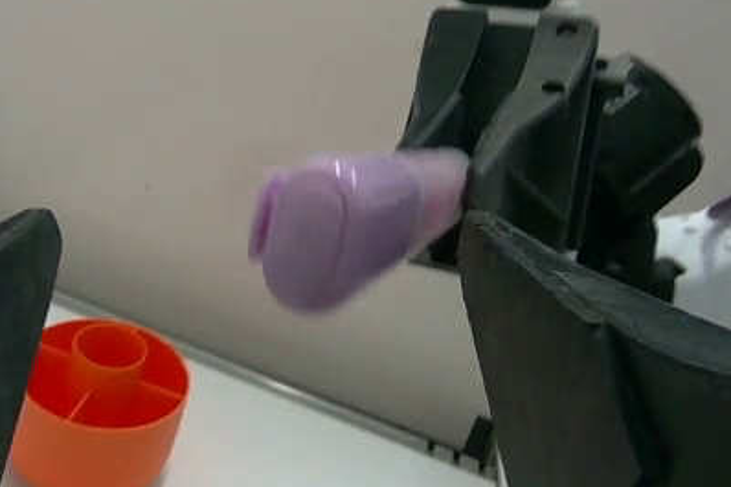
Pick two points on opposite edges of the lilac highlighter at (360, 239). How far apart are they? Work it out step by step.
Actual size ≈ 1.9 cm
Edges: (355, 156), (364, 285)
Apparent size = √((364 - 355)² + (285 - 156)²) = 129 px
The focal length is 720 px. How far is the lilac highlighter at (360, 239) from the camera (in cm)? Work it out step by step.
Distance = focal length × actual size / apparent size = 720 × 1.9 / 129 = 10.6 cm
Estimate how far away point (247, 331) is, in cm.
88.1
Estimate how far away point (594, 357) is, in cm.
8.4
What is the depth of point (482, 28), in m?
0.276
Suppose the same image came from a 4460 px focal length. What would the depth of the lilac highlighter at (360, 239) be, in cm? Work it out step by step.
Distance = focal length × actual size / apparent size = 4460 × 1.9 / 129 = 65.7 cm
